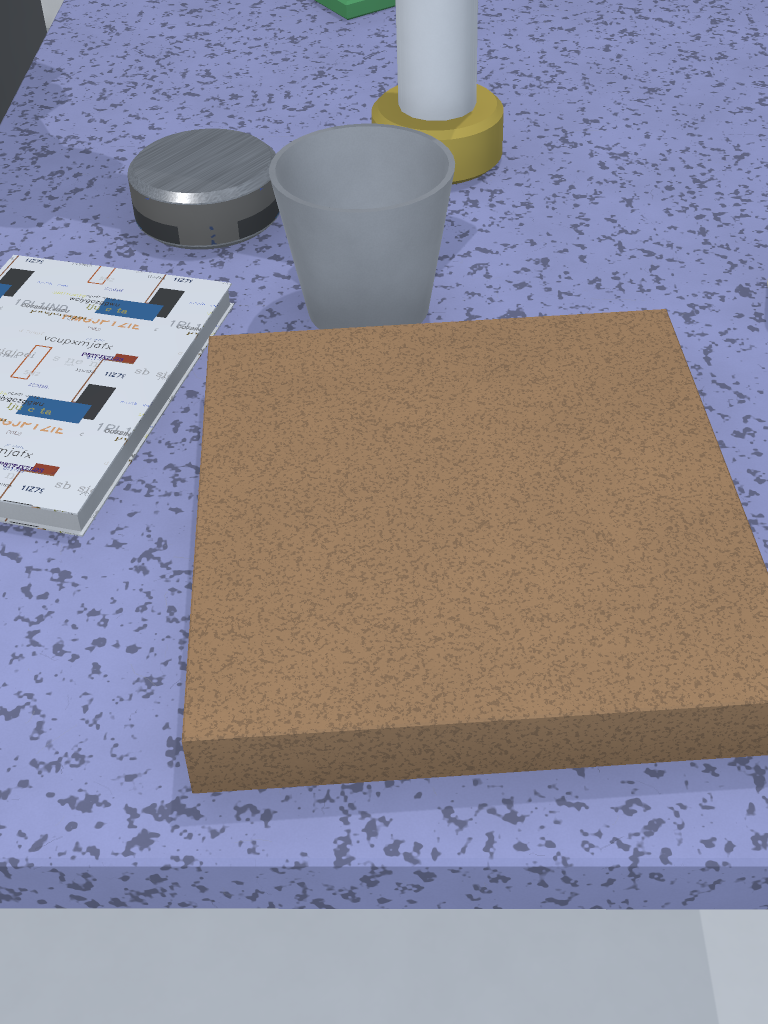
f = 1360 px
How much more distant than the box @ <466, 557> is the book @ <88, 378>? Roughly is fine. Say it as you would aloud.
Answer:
One hundred twenty-five millimetres
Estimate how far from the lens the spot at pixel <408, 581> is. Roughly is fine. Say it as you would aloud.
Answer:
Five hundred fourteen millimetres
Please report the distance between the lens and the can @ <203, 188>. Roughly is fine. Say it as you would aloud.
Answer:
Seven hundred forty millimetres
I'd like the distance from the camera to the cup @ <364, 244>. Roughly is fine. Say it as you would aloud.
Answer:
Six hundred thirty-eight millimetres
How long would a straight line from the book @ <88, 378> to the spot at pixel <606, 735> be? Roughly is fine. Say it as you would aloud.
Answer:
Three hundred fourteen millimetres
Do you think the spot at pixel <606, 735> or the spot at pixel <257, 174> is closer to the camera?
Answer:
The spot at pixel <606, 735>
